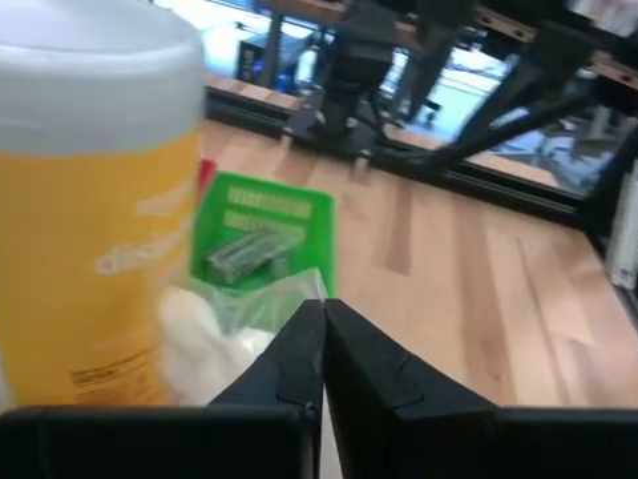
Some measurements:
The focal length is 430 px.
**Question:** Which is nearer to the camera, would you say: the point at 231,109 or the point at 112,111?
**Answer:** point at 112,111

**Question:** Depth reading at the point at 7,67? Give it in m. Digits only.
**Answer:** 0.103

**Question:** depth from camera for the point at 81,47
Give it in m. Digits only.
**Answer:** 0.116

